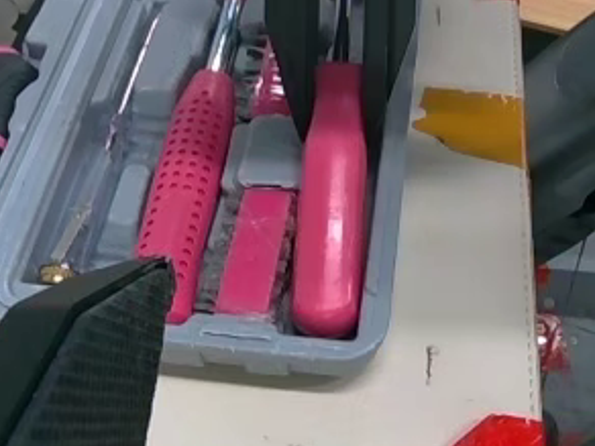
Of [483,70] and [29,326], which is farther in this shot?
[483,70]

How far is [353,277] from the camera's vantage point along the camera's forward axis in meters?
0.25

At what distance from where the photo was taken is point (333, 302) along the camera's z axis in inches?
9.42

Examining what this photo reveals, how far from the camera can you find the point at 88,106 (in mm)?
288

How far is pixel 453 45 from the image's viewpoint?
0.32 metres

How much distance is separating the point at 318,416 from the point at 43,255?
9.9 cm

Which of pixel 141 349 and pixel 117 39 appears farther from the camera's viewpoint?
pixel 117 39

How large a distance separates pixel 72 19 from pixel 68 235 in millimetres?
102

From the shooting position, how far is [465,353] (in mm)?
246

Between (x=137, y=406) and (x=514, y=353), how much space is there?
179mm

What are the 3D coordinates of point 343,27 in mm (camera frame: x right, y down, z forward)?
(18, -71, 288)

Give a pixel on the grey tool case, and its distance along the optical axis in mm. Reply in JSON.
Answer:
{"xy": [237, 347], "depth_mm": 233}

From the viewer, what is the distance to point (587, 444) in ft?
1.15

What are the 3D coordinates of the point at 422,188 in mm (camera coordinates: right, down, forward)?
(45, -12, 280)

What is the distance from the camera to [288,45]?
0.26 m

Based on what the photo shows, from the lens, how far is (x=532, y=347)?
0.816ft

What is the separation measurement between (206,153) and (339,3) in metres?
0.07

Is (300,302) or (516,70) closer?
(300,302)
